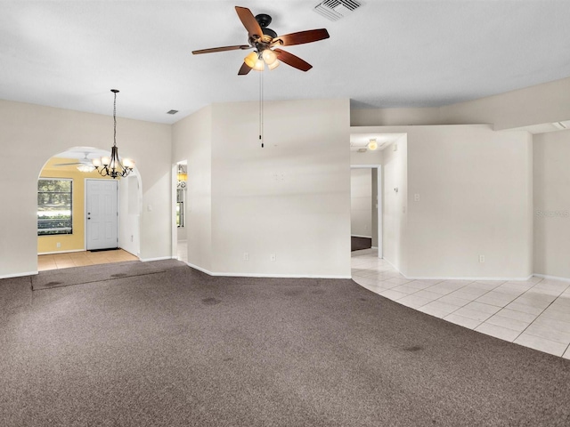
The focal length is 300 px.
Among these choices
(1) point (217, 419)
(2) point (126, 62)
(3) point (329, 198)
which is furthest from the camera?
(3) point (329, 198)

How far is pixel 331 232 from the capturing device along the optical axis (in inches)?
202

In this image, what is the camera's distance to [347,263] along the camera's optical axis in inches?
202

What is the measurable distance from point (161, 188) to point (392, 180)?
512 centimetres

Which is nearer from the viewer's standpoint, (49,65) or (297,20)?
(297,20)

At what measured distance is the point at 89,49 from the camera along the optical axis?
348 centimetres

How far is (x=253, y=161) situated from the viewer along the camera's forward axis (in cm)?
529

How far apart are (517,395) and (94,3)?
458 cm

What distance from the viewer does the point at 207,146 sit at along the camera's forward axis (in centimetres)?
550

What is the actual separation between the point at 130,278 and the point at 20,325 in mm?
2020

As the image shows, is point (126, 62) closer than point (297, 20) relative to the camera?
No

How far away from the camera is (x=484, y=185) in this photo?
5.08 m

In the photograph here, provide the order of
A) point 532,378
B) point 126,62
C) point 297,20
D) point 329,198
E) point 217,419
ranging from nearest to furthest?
point 217,419 → point 532,378 → point 297,20 → point 126,62 → point 329,198

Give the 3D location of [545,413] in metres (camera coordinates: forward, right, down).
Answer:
(1.88, 1.63, 1.25)

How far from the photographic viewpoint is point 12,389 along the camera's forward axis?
2.09 m

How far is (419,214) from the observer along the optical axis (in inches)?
206

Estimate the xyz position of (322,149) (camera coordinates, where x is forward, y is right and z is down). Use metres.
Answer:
(5.13, 0.64, -1.08)

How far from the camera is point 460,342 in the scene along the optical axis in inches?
112

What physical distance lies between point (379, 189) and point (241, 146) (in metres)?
3.56

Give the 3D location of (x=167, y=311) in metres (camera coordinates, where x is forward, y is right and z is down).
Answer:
(3.64, -1.41, 1.19)

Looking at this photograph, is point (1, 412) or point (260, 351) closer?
point (1, 412)

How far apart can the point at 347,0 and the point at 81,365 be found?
380cm

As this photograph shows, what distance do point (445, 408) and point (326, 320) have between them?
5.07 feet
